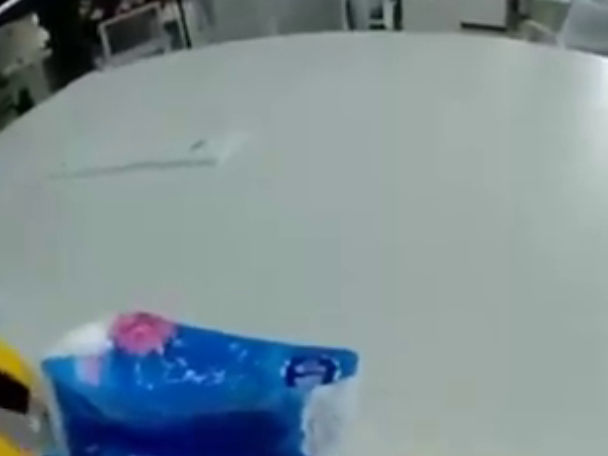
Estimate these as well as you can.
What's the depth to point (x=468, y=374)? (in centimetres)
Point (x=468, y=374) sits 16.5 cm from the camera.
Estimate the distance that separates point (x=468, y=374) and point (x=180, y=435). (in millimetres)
The distance from point (x=468, y=374) to point (x=180, y=435) is 125 mm.
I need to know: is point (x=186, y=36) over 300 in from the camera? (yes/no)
no
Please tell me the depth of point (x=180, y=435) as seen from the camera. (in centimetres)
Measured from the camera, point (x=180, y=435) is 13.6 cm away.
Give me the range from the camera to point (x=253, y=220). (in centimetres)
In camera coordinates, point (x=253, y=220) has a depth of 28.3 cm.
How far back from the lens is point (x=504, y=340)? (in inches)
The range from the camera to point (x=504, y=340) is 6.9 in.
